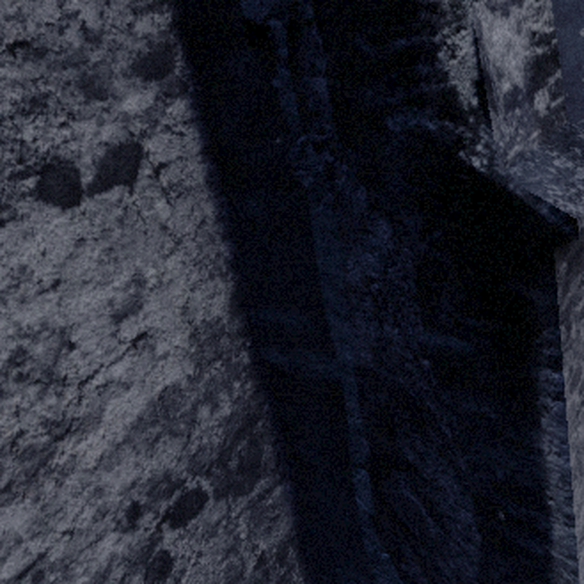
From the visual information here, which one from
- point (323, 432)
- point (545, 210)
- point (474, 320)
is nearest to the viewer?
point (545, 210)

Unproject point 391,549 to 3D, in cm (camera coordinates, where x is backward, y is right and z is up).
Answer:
(-263, 37, -103)

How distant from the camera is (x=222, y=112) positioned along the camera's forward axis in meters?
2.12

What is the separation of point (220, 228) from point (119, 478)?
1.01m

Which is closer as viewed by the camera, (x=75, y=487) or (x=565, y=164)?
(x=565, y=164)

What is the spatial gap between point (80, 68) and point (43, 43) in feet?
0.48

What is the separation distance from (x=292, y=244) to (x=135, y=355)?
2.36 ft

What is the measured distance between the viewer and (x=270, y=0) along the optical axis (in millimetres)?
1782

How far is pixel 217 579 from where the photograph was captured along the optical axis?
99.6 inches

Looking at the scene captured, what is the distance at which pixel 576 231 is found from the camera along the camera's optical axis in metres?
1.60

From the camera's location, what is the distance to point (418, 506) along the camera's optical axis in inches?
95.3

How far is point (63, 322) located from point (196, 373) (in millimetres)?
653

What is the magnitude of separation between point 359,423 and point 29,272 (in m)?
1.41

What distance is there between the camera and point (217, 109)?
2125 millimetres

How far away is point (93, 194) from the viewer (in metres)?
1.81

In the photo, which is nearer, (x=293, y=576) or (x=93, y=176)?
(x=93, y=176)

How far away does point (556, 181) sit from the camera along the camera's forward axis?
1.70 m

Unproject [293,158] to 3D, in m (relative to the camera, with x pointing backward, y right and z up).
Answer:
(-2.02, 0.00, 0.48)

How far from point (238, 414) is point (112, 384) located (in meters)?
0.69

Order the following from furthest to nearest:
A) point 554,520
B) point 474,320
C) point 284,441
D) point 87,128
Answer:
point 284,441 > point 554,520 > point 474,320 > point 87,128

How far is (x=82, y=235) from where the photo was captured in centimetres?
180

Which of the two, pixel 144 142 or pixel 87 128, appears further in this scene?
pixel 144 142

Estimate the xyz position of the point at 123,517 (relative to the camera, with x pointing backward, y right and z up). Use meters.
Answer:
(-2.10, -0.62, -0.80)
